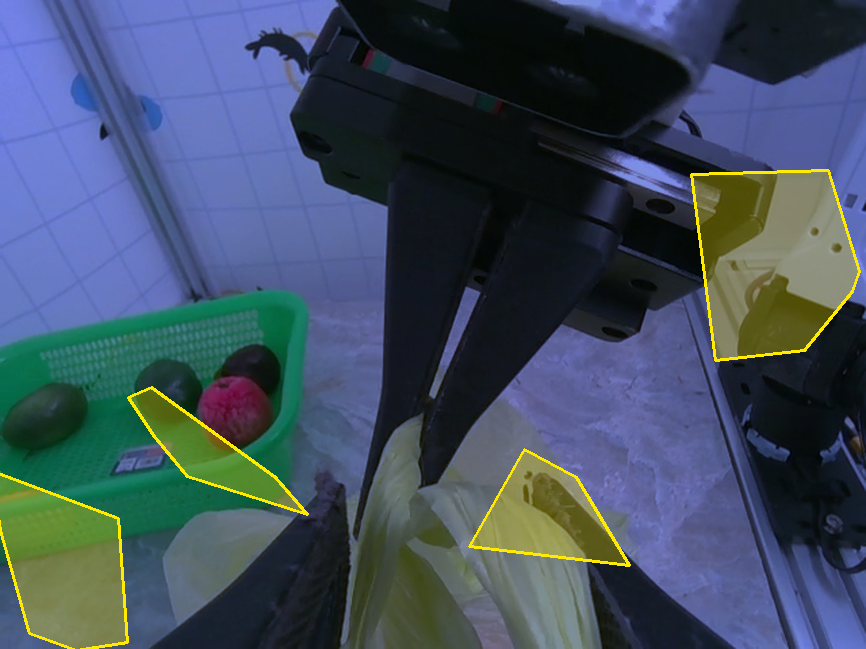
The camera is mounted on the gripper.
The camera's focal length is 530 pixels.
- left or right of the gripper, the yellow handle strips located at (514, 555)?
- I'm going with right.
